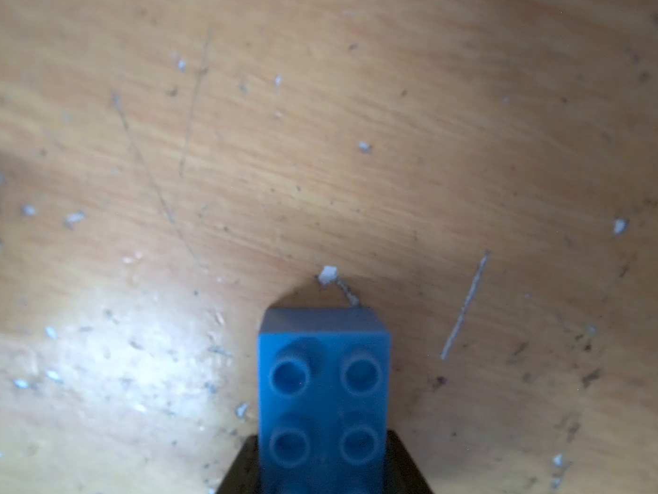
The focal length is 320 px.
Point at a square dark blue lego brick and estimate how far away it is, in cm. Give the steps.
Location: (323, 348)
Endpoints: (259, 431), (385, 431)
Size in the image = 385 - 259 = 126 px
True size ≈ 2.9 cm
Depth = focal length * true size / size in the image = 320 * 2.9 / 126 = 7.4 cm
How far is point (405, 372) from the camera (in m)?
0.09
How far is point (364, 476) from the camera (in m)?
0.07
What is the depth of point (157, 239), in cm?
8.4
